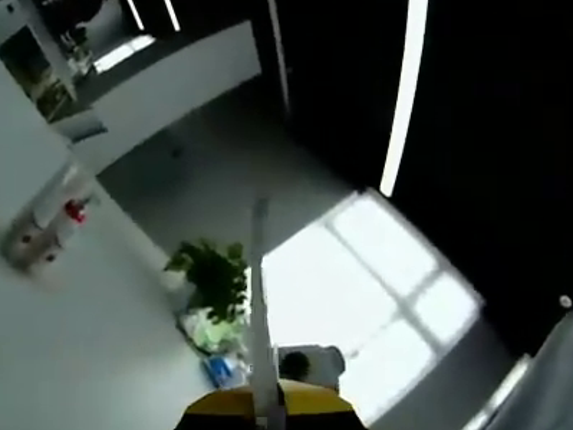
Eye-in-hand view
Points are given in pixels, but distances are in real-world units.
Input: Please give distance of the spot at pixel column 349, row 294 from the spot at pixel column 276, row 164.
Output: Approximately 1.60 m.
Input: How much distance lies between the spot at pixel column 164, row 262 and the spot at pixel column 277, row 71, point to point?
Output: Approximately 2.61 m.
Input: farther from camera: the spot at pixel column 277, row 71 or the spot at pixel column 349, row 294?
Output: The spot at pixel column 277, row 71.
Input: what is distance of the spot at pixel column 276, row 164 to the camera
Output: Approximately 3.35 m.
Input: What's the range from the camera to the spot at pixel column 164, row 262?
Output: Approximately 1.56 m.
